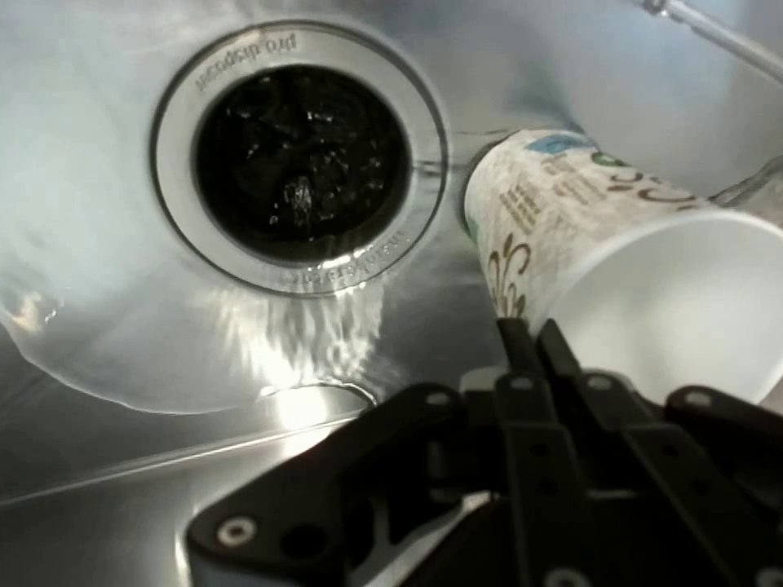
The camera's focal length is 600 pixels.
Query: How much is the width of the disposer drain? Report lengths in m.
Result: Around 0.117m across.
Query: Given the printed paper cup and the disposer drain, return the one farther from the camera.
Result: The disposer drain is further.
